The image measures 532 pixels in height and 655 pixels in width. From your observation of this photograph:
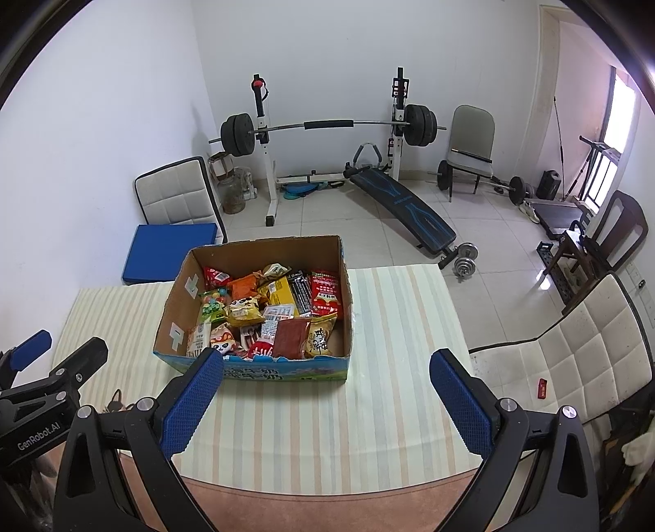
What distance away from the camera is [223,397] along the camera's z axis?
0.404m

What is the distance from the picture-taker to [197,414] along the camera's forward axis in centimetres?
8.2

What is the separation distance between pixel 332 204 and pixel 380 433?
6.032 feet

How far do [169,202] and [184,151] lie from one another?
567mm

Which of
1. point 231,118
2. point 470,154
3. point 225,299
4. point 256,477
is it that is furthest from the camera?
point 470,154

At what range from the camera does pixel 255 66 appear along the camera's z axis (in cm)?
127.1

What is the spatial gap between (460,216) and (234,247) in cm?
194.9

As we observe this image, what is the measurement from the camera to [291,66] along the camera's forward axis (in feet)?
4.311

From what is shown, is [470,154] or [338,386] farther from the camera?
[470,154]

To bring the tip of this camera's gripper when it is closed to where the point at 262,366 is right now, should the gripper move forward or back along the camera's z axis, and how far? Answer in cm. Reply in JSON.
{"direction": "forward", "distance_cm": 22.9}

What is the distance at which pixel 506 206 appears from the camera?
2014 mm

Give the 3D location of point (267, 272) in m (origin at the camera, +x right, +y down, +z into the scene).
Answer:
(-0.131, -0.008, 0.509)

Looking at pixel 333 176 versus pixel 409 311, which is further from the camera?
pixel 333 176

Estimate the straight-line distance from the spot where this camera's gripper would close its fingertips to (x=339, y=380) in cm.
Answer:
33.1

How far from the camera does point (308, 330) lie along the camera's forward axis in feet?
1.384

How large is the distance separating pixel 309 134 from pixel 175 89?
1.117 metres

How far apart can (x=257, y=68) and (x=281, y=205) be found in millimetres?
1161

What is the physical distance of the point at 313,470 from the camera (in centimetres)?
32.2

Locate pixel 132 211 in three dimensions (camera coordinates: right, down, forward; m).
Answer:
(-0.907, -0.297, 0.861)

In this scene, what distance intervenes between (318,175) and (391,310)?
178.5 centimetres

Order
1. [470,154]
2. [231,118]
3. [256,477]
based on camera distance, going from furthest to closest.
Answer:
[470,154]
[231,118]
[256,477]

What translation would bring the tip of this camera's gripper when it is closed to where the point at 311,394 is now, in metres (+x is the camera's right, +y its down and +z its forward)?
(-0.036, 0.170, 0.282)

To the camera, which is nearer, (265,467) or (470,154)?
(265,467)

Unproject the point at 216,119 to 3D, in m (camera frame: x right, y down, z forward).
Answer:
(-0.906, -1.239, 1.558)

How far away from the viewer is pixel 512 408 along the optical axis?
0.216 ft

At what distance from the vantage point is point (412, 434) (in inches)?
13.95

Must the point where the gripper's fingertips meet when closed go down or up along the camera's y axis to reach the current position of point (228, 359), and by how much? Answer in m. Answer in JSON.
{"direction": "down", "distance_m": 0.089}
